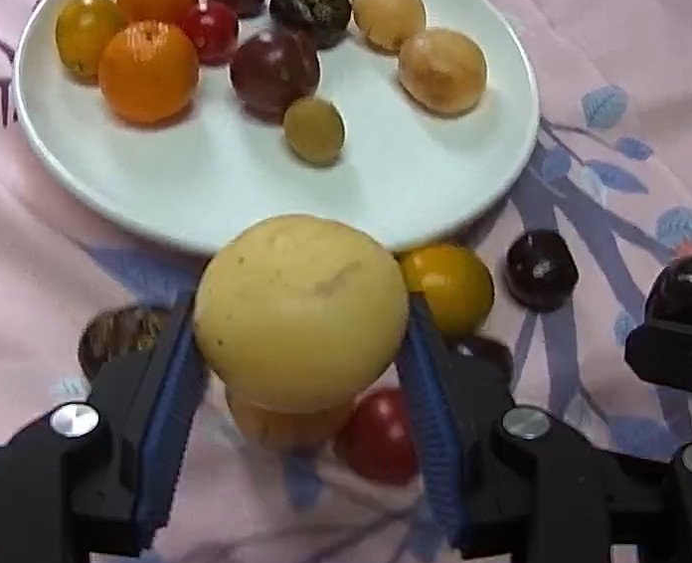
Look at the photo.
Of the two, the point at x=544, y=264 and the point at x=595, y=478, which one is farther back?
the point at x=544, y=264
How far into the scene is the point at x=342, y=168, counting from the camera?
26.8 centimeters
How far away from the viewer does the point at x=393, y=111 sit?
29.3 centimeters
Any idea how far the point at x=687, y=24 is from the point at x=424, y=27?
23.7 centimeters
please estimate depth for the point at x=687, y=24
38.4 centimeters
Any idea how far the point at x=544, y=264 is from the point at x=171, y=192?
15.6 centimeters
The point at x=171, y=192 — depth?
24.6 centimeters
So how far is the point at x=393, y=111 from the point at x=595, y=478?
24.6 centimeters
